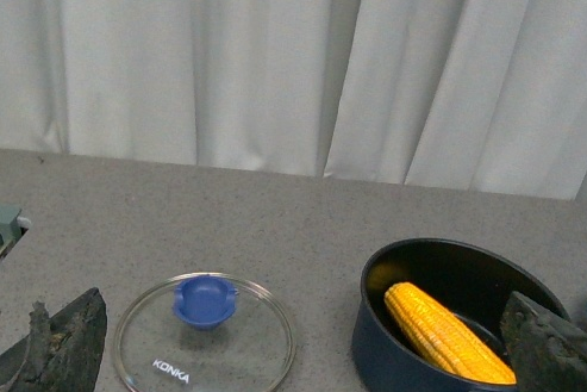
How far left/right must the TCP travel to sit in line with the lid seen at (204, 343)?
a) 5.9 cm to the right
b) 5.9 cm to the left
b
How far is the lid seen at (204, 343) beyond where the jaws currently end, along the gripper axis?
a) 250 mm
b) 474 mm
a
